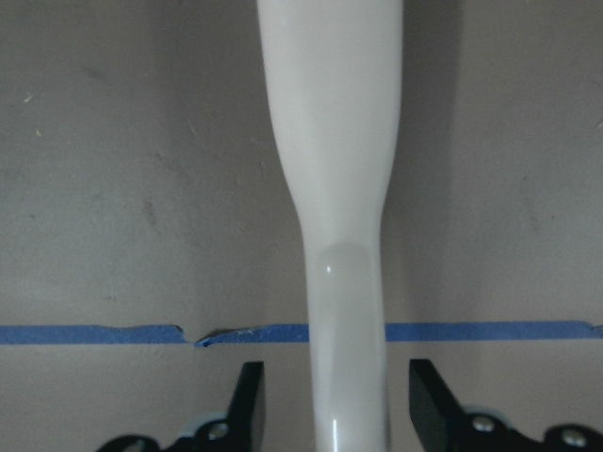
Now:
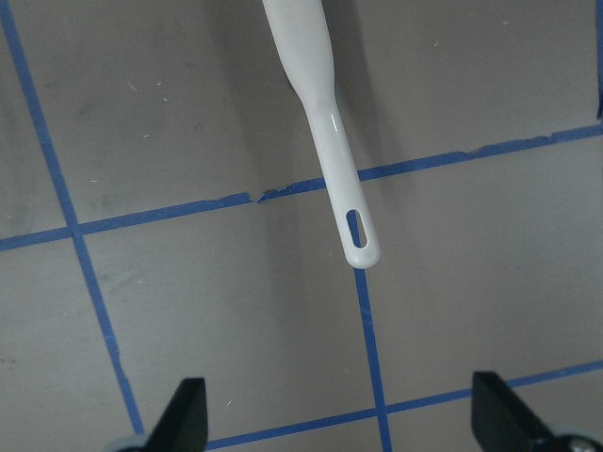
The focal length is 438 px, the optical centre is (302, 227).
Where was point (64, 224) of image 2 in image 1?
out of view
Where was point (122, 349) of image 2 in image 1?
out of view
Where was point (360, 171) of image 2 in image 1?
[395, 326]
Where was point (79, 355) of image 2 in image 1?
out of view
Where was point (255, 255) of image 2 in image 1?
[179, 427]
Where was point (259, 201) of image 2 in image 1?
[199, 345]
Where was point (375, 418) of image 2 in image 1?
out of view
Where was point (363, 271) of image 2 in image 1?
out of view
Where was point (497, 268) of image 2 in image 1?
out of view
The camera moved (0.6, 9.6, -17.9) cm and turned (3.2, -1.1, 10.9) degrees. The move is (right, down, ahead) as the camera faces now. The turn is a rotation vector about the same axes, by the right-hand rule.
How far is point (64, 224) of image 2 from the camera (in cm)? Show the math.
In image 1: out of view, so can't triangulate
Estimated depth ≈ 37.4 cm
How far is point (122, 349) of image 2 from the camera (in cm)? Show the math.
In image 1: out of view, so can't triangulate
Estimated depth ≈ 40.6 cm
